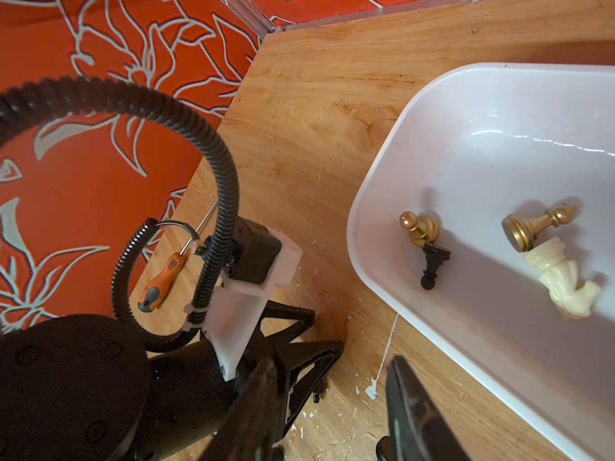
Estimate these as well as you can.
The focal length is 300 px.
In the left-right direction, the cream knight at x=566, y=284 is displaced from the claw by 136 millimeters to the right.
Seen from the camera, the cream knight at x=566, y=284 lies at a depth of 178 millimeters.
